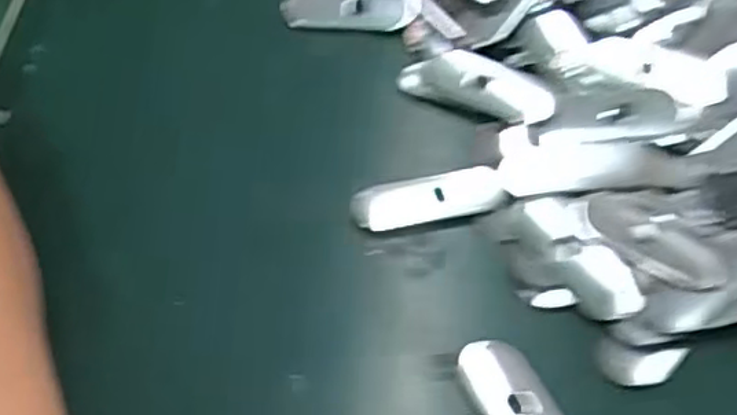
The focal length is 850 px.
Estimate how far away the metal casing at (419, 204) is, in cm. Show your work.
Edges: (352, 214), (502, 186)
Real span ≈ 5.4 cm
Apparent span = √((502 - 352)² + (214 - 186)²) = 153 px
Distance from the camera = focal length · real span / apparent span = 850 · 5.4 / 153 = 30.0 cm
